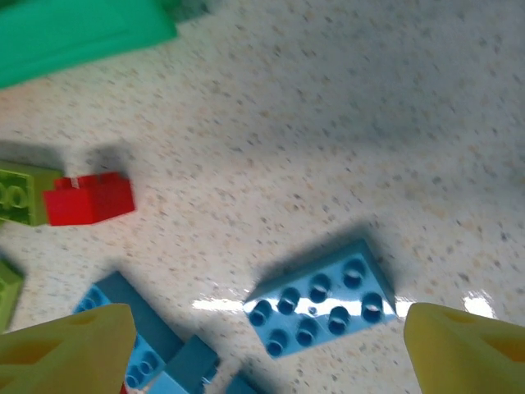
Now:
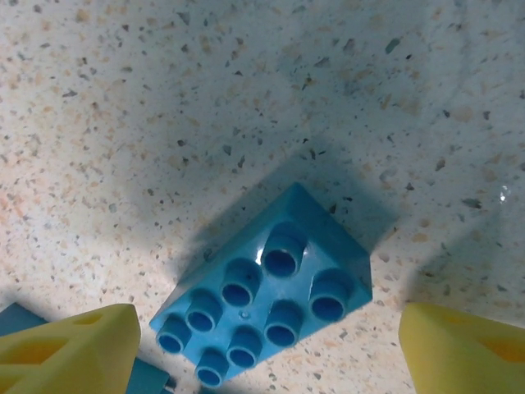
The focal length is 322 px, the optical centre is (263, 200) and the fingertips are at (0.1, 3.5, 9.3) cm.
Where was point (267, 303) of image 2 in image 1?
[331, 306]
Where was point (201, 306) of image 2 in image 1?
[288, 298]
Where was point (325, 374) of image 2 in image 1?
[340, 377]
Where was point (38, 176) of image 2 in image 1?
[188, 190]
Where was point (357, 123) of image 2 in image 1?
[408, 215]
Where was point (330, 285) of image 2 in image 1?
[375, 302]
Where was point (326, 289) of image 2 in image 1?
[373, 304]
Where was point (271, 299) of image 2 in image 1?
[334, 304]
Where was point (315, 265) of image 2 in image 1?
[367, 289]
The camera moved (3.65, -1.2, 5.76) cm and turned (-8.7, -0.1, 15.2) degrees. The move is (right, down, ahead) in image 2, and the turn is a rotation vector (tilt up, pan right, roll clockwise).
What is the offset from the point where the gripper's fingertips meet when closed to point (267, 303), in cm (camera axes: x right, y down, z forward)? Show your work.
Match in image 1: (331, 306)
Lens distortion: small
Without the rotation = (331, 306) rotated by (8.7, 0.1, -15.2) degrees = (348, 234)
Disparity in x = 348 - 267 = 81 px
Pixels from centre = 348 - 263 = 85 px
Depth = (focal length * move right - pixels from centre * move ahead) / disparity = (322 * 3.65 - 85 * 5.76) / 81 = (1175.3 - 489.6) / 81 = 685.7 / 81 = 8.5 cm
Right of the camera = (x - centre x) * depth / focal length = (267 - 263) * 8.5 / 322 = 0.1 cm
Down from the camera = (y - centre y) * depth / focal length = (303 - 200) * 8.5 / 322 = 2.7 cm
From the fingertips = (right, down, depth) - fingertips = (0.1, 2.7, 8.5) - (0.1, 3.5, 9.3) = (0.0, -0.8, -0.8) cm
Would the fingertips close on that exact spot? yes
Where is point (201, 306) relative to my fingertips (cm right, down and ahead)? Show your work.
Match in image 1: (288, 298)
Lens distortion: small
Without the rotation = (288, 298) rotated by (8.7, 0.1, -15.2) degrees = (305, 238)
Disparity in x = 305 - 201 = 104 px
Pixels from centre = 305 - 263 = 42 px
Depth = (focal length * move right - pixels from centre * move ahead) / disparity = (322 * 3.65 - 42 * 5.76) / 104 = (1175.3 - 241.92) / 104 = 933.38 / 104 = 9.0 cm
Right of the camera = (x - centre x) * depth / focal length = (201 - 263) * 9.0 / 322 = -1.7 cm
Down from the camera = (y - centre y) * depth / focal length = (306 - 200) * 9.0 / 322 = 3.0 cm
From the fingertips = (right, down, depth) - fingertips = (-1.7, 3.0, 9.0) - (0.1, 3.5, 9.3) = (-1.8, -0.5, -0.3) cm
Would the fingertips close on that exact spot? yes
